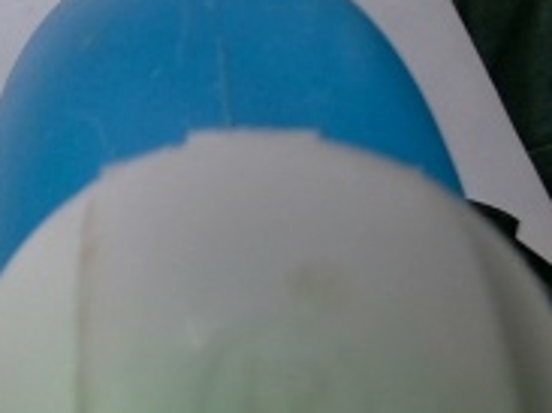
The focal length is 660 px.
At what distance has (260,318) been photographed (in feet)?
0.219

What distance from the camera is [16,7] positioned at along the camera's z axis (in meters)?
0.225

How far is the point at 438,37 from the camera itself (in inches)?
9.85

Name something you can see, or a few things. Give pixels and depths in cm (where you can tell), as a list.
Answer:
- white cap (257,390): 6.4 cm
- blue shoulder (200,55)

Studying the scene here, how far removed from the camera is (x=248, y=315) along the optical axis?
6.7 cm

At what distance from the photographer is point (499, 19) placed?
34.2 centimetres

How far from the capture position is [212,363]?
64mm

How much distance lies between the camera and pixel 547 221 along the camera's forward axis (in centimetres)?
24.9

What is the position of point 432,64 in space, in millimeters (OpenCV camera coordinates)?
(54, -51, 249)

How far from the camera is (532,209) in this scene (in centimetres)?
24.8

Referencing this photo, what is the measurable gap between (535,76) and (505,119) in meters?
0.107

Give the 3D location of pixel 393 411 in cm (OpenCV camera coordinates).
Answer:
(1.1, 2.0, 6.6)
